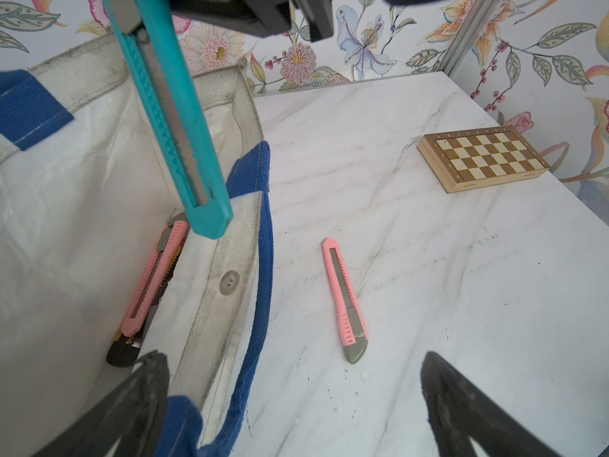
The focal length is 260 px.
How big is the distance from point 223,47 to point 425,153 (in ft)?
1.459

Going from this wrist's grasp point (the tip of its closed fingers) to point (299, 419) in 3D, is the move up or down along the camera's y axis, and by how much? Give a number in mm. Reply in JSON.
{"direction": "down", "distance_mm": 149}

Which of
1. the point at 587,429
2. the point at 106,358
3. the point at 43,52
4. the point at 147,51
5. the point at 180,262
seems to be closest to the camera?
the point at 147,51

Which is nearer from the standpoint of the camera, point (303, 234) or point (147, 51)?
point (147, 51)

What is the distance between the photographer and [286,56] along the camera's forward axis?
554 millimetres

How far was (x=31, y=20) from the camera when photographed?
1.152 ft

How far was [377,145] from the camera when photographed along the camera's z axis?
52.7cm

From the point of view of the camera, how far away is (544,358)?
0.368m

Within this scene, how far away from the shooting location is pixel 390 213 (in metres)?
0.447

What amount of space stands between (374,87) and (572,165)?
465 millimetres

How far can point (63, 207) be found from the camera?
0.628ft

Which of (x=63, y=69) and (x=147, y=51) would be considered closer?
(x=147, y=51)

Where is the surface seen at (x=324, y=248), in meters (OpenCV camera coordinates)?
(0.030, 0.027, 0.388)

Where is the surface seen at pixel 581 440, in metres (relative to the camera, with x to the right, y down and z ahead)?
(0.334, 0.239, 0.326)

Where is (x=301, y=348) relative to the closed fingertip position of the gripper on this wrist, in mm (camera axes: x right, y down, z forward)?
(-1, 91, 225)

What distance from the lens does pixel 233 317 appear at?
134 mm

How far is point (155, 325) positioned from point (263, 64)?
1.805 feet

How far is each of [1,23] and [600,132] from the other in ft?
3.435

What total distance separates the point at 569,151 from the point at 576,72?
150 millimetres

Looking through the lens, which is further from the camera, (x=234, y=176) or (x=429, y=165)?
(x=429, y=165)

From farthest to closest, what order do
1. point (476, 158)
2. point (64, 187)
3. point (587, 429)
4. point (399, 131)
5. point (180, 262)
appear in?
point (399, 131), point (476, 158), point (587, 429), point (64, 187), point (180, 262)

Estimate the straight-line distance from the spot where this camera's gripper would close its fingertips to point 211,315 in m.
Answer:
0.064

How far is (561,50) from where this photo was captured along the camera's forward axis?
21.60 inches

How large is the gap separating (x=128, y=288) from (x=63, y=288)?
8.3cm

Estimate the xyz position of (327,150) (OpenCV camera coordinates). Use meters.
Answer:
(0.045, -0.143, 0.498)

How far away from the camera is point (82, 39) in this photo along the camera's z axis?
390 millimetres

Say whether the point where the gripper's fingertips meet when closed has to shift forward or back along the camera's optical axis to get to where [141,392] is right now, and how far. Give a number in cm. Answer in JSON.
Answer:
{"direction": "back", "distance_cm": 1.7}
